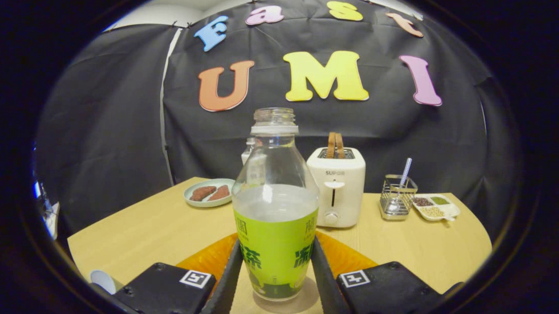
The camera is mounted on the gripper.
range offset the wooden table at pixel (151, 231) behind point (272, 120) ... 15.3 cm
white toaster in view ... Yes
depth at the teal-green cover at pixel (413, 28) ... No teal-green cover in this image
